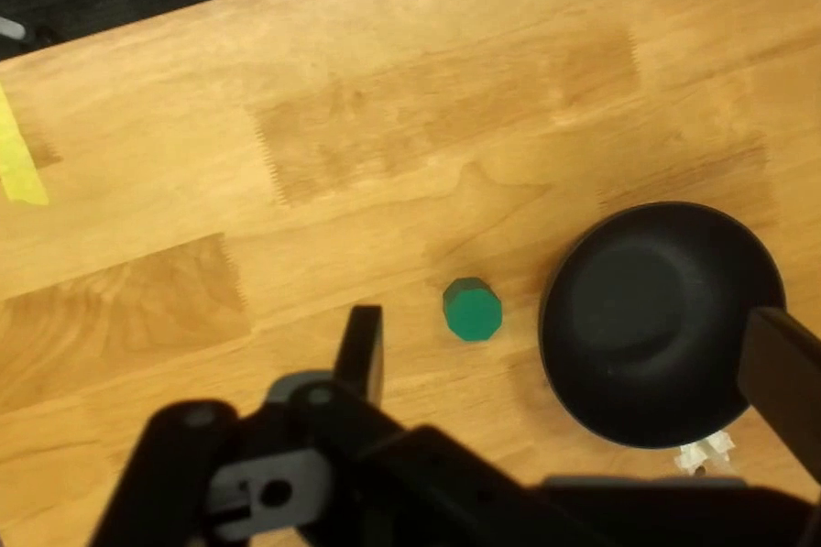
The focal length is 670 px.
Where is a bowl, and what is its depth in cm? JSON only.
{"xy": [658, 322], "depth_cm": 51.2}
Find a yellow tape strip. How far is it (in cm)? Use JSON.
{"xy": [5, 141], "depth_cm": 46.2}
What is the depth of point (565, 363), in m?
0.480
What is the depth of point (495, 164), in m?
0.487
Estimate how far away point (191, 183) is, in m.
0.477
